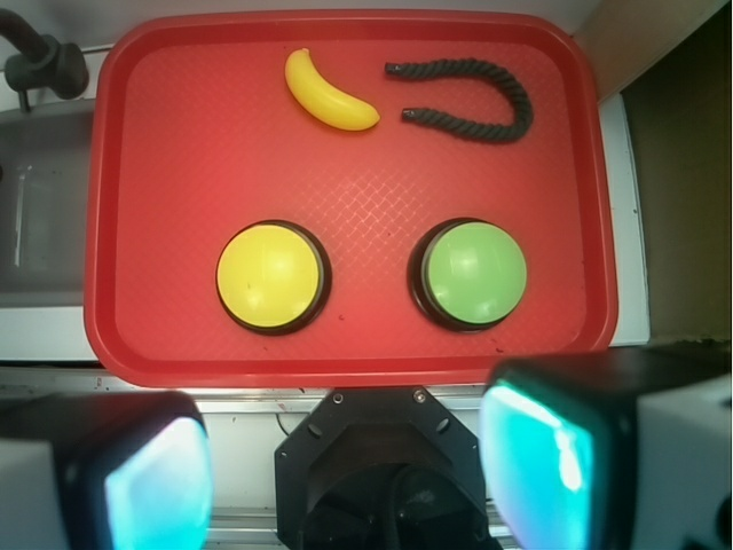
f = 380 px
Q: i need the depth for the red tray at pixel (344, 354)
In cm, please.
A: 30.0 cm
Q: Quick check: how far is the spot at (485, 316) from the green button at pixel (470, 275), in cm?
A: 3.2 cm
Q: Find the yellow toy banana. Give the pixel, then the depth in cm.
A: (331, 101), 29.5 cm
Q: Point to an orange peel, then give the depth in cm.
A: I can't answer that: there isn't an orange peel in the photo.
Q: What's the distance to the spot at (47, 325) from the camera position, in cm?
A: 32.2 cm
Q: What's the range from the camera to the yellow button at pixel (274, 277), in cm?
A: 26.9 cm
